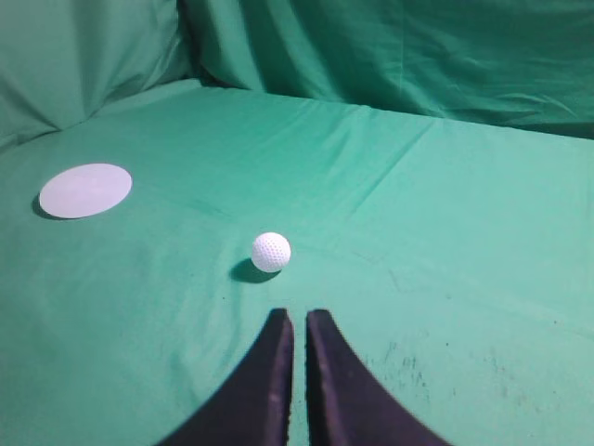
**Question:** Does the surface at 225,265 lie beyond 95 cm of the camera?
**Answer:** No

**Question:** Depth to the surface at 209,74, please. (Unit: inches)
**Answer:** 39.4

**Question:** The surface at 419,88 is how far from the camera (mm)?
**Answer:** 763

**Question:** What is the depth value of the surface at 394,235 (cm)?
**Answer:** 49.7

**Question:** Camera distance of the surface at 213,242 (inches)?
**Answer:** 20.7

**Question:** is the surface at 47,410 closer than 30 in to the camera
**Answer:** Yes

